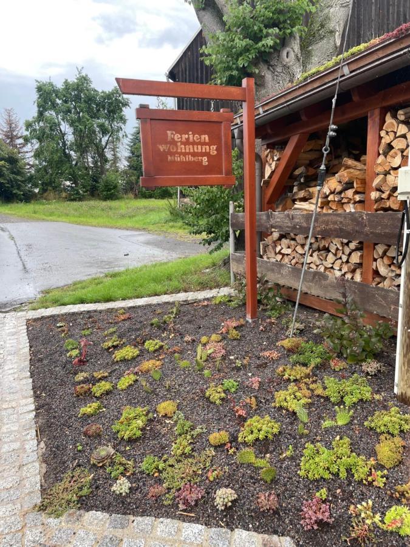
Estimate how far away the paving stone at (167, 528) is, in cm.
187.9
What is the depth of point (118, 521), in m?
1.94
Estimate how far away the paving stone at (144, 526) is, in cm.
191.1
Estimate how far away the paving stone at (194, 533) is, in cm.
184.3
